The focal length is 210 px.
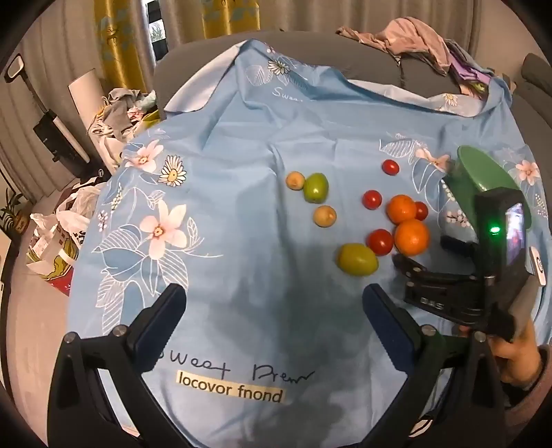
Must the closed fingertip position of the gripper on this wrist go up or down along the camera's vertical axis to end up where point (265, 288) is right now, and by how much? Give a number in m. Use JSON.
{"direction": "down", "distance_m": 0.030}

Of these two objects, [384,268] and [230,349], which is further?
[384,268]

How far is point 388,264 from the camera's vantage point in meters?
0.221

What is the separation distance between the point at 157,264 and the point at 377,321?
0.239 m

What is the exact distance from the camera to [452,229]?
226mm

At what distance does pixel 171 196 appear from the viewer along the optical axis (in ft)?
0.921

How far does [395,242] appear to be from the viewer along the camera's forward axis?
22.4 centimetres

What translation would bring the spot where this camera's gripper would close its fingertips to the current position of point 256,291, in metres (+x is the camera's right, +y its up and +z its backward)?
(-0.020, -0.033, -0.079)

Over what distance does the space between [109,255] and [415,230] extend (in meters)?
0.402

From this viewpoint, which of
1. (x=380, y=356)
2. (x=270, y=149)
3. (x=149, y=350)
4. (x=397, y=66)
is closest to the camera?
(x=149, y=350)

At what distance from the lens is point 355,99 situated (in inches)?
19.71

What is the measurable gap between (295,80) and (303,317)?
54.7cm

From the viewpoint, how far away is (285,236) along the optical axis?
0.242 m

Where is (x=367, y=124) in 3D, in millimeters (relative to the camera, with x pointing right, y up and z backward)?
(206, 229, -409)

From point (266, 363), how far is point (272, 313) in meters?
0.050

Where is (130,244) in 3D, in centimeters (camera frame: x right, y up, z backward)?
(-20.2, -2.6, -24.2)

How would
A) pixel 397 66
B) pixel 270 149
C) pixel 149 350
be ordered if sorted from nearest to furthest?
pixel 149 350 < pixel 270 149 < pixel 397 66

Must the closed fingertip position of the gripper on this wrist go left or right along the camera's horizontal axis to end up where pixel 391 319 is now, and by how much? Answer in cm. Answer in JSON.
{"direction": "right", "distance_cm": 5.0}

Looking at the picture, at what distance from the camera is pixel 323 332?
17.8cm

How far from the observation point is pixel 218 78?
0.453 m

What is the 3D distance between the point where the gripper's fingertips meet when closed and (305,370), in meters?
0.097

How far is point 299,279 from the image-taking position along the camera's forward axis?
216 mm

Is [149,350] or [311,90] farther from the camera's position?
[311,90]

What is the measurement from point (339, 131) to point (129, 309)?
44.4 cm

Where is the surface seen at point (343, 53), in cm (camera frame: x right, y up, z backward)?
(19.3, 49.6, -43.4)

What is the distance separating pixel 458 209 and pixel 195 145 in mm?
456

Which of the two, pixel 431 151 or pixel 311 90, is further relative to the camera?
pixel 311 90
